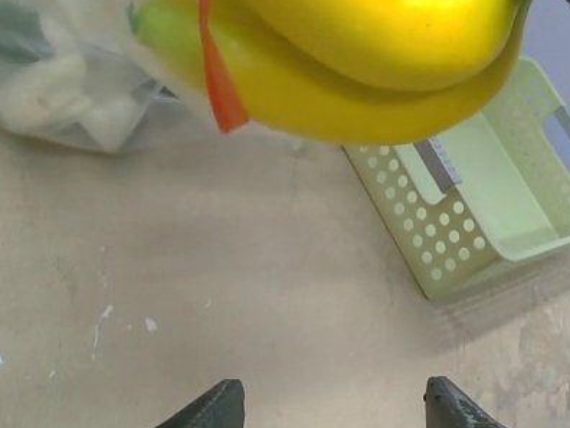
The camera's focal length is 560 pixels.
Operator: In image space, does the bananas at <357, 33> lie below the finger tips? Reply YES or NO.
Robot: NO
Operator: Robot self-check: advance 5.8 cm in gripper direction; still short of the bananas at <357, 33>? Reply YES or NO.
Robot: YES
